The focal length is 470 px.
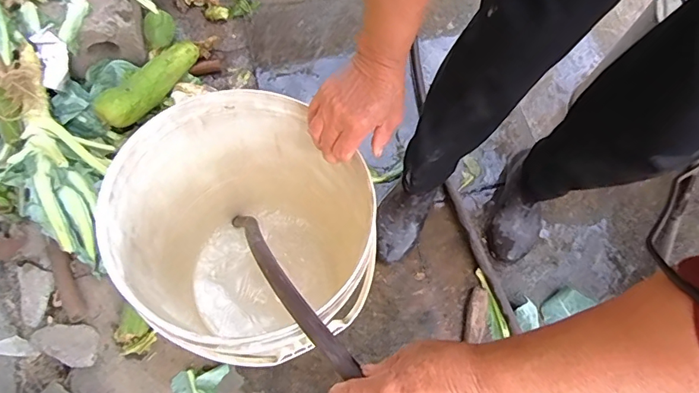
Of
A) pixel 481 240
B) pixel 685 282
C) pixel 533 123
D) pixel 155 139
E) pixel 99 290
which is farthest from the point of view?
pixel 533 123

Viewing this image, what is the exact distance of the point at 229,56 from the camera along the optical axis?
1046mm

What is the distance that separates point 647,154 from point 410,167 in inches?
13.46

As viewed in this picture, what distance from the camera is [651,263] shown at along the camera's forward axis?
2.941 feet

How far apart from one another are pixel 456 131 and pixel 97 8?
720mm

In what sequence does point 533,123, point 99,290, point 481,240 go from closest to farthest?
point 99,290
point 481,240
point 533,123

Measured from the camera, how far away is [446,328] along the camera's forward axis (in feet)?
2.78

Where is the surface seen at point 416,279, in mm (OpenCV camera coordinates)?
(126, 157, 887)

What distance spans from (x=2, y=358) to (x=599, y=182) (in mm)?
980

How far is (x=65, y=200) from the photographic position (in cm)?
77.4

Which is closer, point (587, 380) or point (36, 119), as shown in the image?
point (587, 380)

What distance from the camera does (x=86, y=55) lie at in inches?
36.27

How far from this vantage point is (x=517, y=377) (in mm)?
321

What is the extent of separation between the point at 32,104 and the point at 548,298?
3.214 feet

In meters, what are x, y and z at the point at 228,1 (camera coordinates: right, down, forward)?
(-0.283, -0.454, 1.098)

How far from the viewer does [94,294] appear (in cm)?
82.3

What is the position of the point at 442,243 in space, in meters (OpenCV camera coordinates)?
(0.180, 0.091, 0.913)

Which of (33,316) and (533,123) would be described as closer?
(33,316)

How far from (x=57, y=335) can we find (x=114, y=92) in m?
0.43

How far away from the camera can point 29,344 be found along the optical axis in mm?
784

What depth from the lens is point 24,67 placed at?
811mm

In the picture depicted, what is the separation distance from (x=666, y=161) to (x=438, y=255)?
431 millimetres

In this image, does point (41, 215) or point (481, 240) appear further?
point (481, 240)
